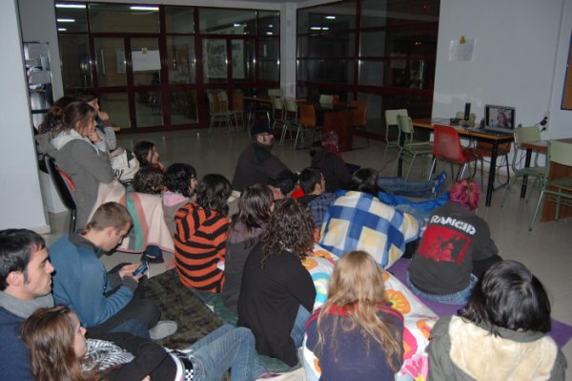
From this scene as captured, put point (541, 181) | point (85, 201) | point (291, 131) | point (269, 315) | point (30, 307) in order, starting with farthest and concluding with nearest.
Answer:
point (291, 131) > point (541, 181) > point (85, 201) > point (269, 315) > point (30, 307)

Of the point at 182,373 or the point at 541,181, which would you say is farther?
the point at 541,181

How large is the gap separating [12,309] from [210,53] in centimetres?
1050

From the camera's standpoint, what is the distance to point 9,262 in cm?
161

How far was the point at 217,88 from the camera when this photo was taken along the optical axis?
11.4 metres

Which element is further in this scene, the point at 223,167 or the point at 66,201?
the point at 223,167

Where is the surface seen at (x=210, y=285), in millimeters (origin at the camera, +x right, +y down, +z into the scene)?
(-481, 605, 2785)

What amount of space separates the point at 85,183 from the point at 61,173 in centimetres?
34

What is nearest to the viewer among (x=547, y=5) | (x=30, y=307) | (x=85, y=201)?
(x=30, y=307)

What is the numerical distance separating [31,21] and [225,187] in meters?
5.04

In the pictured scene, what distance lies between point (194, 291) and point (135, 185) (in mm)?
1198

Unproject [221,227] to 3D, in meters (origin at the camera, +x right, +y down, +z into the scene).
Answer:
(-0.40, 0.23, 2.71)

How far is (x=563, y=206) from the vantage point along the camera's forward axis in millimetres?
4707

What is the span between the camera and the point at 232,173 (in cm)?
661

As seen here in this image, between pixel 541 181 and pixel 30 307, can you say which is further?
pixel 541 181

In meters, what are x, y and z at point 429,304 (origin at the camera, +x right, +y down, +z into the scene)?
(0.92, 0.73, 2.82)

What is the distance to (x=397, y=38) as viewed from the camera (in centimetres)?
874

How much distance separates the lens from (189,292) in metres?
3.13

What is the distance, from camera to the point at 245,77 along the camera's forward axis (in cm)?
1176

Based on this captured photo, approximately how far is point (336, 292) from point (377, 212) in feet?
4.36

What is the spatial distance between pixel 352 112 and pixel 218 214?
5867 millimetres

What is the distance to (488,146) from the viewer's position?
20.5 ft

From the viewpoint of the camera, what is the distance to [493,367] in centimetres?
144
